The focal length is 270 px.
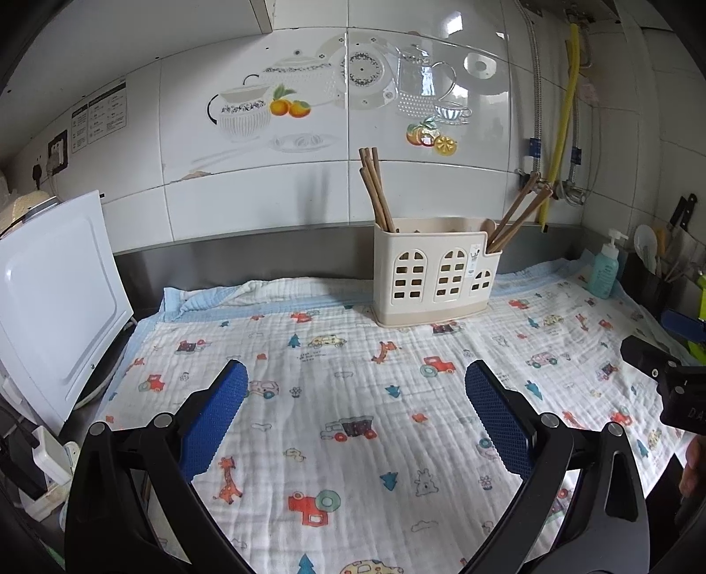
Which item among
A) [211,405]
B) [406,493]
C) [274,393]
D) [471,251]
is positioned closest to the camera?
[211,405]

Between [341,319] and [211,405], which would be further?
[341,319]

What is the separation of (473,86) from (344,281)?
448 millimetres

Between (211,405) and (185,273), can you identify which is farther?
(185,273)

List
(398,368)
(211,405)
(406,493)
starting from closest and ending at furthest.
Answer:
(211,405) → (406,493) → (398,368)

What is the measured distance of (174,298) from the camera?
415 mm

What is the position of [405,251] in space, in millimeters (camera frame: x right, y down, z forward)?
(61, -42, 333)

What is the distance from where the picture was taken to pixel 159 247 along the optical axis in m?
0.399

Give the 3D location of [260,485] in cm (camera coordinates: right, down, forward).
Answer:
(-8.4, 17.5, 17.9)

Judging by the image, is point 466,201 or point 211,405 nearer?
point 211,405

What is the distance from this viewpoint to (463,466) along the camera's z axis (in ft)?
0.643

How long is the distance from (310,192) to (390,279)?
20.5 cm

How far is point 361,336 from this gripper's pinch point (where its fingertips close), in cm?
24.1

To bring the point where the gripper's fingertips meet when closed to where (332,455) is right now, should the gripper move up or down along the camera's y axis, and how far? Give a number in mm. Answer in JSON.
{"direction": "down", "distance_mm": 122}

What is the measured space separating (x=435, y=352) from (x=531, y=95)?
0.571 metres

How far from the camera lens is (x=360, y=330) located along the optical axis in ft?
1.247

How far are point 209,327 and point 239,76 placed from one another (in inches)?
16.07

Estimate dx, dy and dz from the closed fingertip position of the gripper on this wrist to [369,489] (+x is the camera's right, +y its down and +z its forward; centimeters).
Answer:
(1.1, 13.9, 5.3)

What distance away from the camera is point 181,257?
412 mm

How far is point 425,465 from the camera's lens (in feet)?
0.664

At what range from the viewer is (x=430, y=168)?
443 millimetres

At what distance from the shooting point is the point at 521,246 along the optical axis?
0.523 m

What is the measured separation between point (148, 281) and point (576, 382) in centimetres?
73.0

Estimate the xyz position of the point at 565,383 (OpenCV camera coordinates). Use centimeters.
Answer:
(27.5, 12.8, 26.3)

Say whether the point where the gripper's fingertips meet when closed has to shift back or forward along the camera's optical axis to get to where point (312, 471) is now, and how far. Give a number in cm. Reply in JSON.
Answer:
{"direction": "forward", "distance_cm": 6.8}

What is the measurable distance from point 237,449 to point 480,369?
0.235 metres

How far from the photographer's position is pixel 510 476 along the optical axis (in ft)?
0.577
